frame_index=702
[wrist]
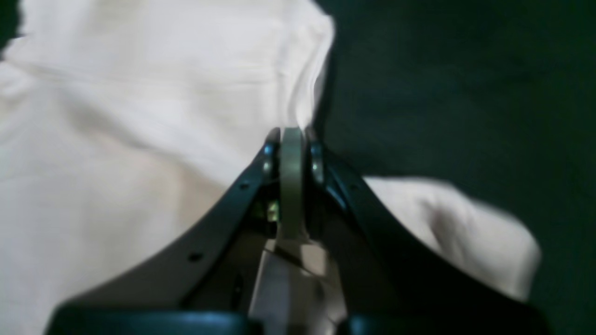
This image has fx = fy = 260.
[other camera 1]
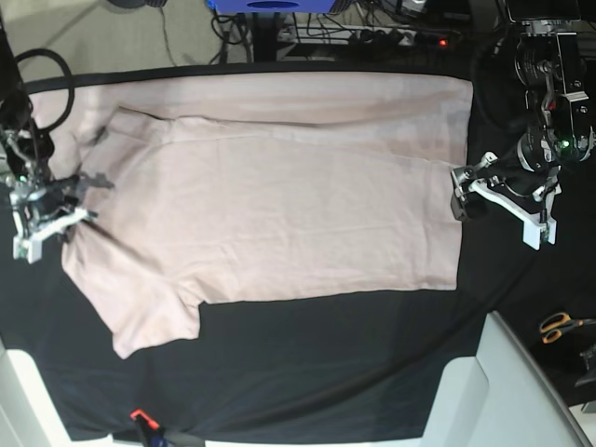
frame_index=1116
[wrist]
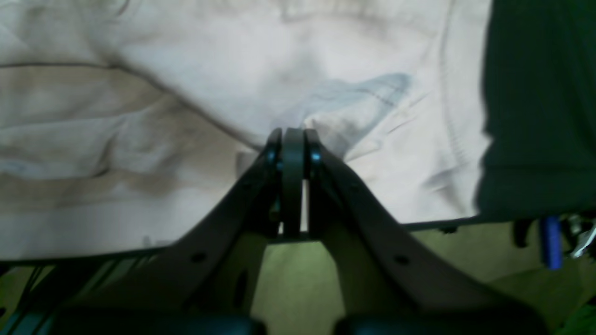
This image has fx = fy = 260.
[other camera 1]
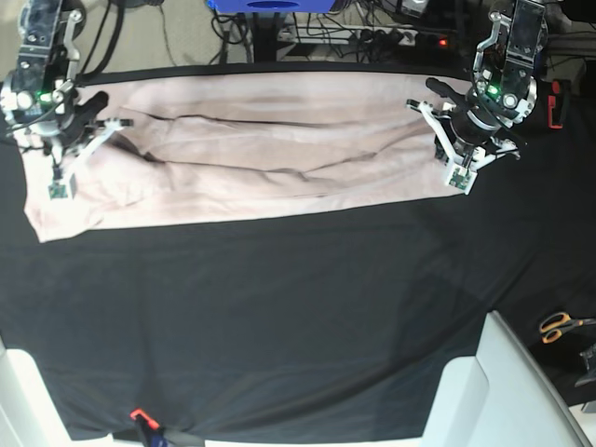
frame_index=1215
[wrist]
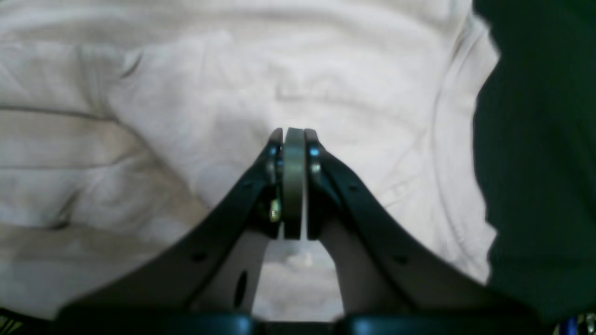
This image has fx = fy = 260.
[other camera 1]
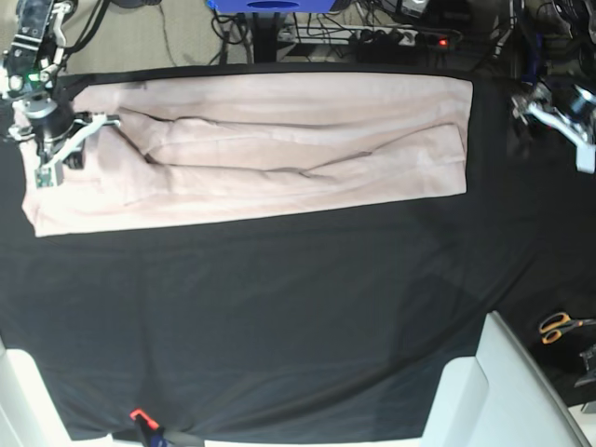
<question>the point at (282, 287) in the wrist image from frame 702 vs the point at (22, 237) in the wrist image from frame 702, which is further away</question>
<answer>I'd go with the point at (22, 237) in the wrist image from frame 702.</answer>
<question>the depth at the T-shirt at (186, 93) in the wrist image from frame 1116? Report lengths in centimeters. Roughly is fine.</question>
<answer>I'd say 16 cm.</answer>
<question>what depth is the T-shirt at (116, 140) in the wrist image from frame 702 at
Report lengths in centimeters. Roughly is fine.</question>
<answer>Estimated at 14 cm.</answer>
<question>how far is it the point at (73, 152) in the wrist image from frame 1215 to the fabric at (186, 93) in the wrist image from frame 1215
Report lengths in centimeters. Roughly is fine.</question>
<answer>Just about 8 cm.</answer>
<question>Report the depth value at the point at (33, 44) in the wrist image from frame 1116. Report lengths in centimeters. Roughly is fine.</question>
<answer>Around 14 cm.</answer>
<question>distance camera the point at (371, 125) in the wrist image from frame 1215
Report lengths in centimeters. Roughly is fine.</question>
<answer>Looks like 18 cm.</answer>
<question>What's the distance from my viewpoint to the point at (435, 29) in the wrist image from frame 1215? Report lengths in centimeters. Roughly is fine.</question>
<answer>Approximately 19 cm.</answer>
